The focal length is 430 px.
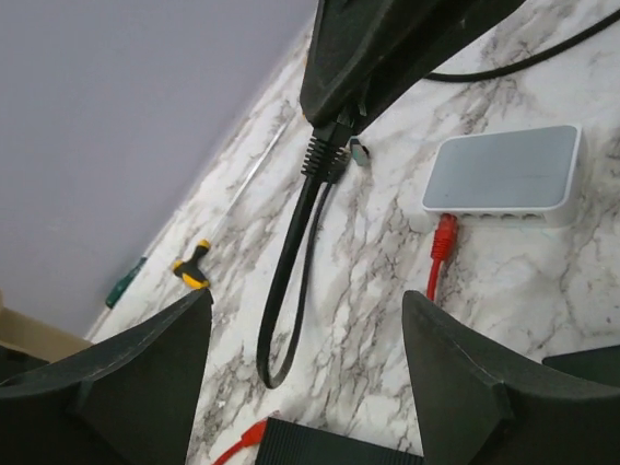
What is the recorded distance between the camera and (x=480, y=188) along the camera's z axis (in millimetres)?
299

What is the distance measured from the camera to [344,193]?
42.5cm

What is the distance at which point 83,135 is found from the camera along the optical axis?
1.854ft

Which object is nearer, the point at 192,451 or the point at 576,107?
the point at 576,107

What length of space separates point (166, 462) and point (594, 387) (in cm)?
9.6

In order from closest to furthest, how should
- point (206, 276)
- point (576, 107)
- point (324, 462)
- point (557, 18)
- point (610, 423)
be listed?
point (610, 423) → point (324, 462) → point (576, 107) → point (557, 18) → point (206, 276)

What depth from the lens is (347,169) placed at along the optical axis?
0.442 meters

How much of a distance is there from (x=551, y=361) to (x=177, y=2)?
0.608 meters

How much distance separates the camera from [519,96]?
348 mm

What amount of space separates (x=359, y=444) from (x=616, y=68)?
0.320 meters

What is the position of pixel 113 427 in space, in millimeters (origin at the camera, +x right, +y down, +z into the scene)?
(-37, 36, 80)

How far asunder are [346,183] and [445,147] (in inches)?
4.64

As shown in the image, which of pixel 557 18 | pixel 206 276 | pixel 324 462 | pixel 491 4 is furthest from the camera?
pixel 206 276

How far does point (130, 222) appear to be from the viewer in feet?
2.071

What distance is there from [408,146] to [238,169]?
26.5cm

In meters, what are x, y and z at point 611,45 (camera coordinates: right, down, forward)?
(0.229, -0.142, 0.317)

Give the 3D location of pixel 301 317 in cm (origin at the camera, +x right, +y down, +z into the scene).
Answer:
(-0.7, 7.5, 37.5)

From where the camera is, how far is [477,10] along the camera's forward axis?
131 mm

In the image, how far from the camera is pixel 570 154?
0.270m

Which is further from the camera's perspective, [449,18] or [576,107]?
[576,107]

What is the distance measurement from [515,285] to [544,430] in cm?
24.5

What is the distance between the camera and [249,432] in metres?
0.337

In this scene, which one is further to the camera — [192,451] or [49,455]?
[192,451]
